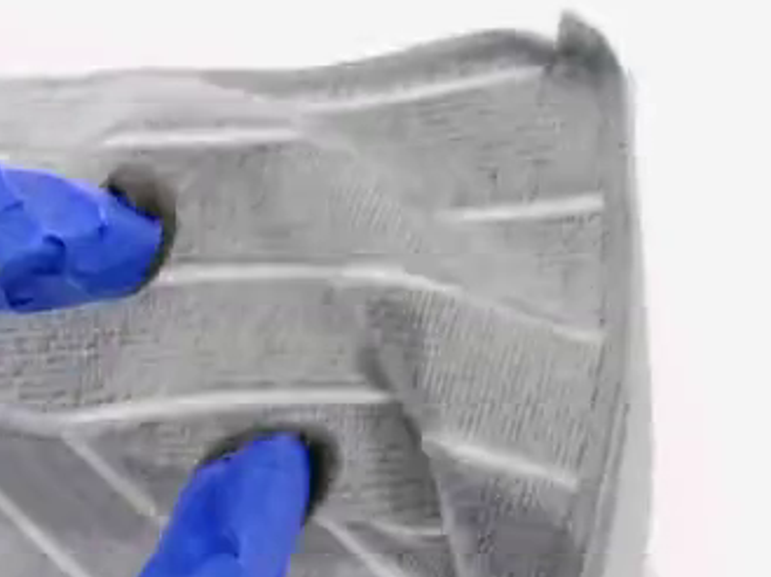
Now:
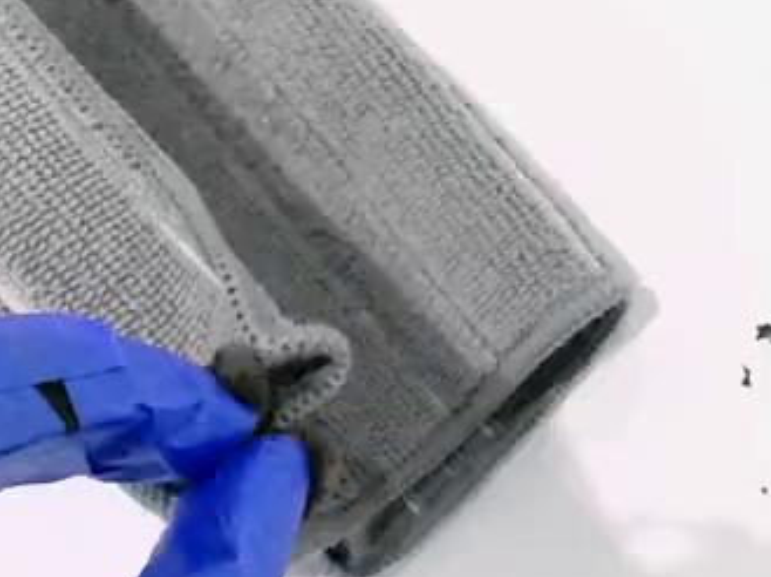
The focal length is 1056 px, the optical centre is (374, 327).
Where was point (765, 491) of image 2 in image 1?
out of view
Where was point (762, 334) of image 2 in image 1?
out of view
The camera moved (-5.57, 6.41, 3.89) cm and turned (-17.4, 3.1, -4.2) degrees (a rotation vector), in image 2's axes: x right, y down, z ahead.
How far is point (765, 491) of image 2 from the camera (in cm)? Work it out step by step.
In image 1: out of view, so can't triangulate
Estimated depth ≈ 18.6 cm
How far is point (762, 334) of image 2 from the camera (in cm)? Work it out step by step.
In image 1: out of view, so can't triangulate
Estimated depth ≈ 18.2 cm
